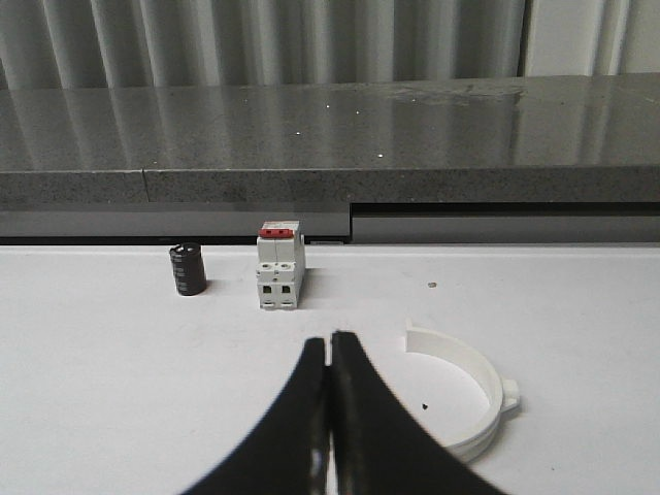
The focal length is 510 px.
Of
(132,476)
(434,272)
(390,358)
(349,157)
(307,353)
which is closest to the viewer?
(307,353)

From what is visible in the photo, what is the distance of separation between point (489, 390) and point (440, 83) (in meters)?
0.799

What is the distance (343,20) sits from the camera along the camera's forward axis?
1059 millimetres

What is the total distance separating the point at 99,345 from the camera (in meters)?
0.439

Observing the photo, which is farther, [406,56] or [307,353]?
[406,56]

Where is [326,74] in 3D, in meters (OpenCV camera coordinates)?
(-0.001, -0.344, 1.090)

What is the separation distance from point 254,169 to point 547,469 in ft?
1.263

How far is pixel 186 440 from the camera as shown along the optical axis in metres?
0.342

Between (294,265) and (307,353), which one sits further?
(294,265)

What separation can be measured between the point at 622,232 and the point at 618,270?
0.069 meters

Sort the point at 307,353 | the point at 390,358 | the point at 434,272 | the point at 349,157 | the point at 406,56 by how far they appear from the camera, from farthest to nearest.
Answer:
the point at 406,56, the point at 349,157, the point at 434,272, the point at 390,358, the point at 307,353

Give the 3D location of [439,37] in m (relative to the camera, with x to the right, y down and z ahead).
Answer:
(0.232, -0.405, 1.047)

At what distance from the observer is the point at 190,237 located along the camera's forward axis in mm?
614

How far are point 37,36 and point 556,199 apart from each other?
1.144 metres

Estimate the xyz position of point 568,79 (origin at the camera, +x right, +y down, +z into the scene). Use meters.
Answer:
(0.471, -0.303, 0.998)

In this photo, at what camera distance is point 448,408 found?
1.174 ft

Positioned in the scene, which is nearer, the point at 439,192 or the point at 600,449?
the point at 600,449

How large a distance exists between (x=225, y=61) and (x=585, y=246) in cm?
83.4

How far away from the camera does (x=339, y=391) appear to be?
0.089 meters

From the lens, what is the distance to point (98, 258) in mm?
589

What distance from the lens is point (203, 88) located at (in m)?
1.087

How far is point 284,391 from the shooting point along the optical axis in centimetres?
8.8

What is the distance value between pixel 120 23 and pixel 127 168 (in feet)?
2.246
